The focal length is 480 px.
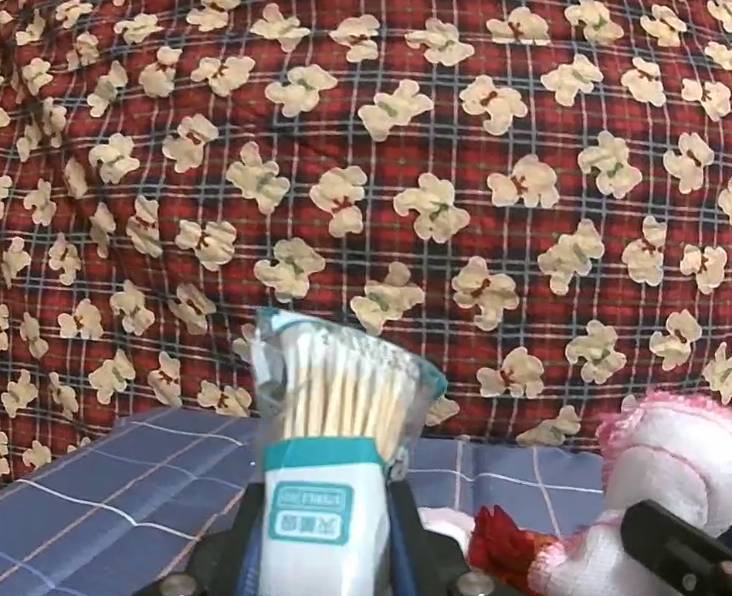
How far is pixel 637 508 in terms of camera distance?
12.1 cm

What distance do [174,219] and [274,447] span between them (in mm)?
474

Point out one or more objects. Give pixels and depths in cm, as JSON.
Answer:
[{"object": "blue checked tablecloth", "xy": [33, 545], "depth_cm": 22.4}]

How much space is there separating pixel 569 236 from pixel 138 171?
1.628ft

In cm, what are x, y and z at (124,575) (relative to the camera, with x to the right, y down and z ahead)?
(-14.6, 16.3, 22.1)

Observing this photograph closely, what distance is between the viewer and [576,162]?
0.46m

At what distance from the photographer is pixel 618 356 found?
0.48 m

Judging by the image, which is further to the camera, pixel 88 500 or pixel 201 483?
pixel 201 483

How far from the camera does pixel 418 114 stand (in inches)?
18.65

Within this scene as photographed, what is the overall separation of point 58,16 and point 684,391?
101.7cm

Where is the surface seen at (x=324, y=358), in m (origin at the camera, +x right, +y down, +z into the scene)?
(-0.011, 0.017, 0.129)

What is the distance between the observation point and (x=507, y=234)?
1.544 ft

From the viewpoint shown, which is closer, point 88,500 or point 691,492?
point 691,492

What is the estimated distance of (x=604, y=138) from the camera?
1.477 feet

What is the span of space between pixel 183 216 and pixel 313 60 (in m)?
0.24

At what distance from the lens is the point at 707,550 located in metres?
0.09

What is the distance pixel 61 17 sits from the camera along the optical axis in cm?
52.4

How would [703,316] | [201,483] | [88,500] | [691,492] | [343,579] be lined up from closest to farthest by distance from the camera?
[343,579], [691,492], [88,500], [201,483], [703,316]
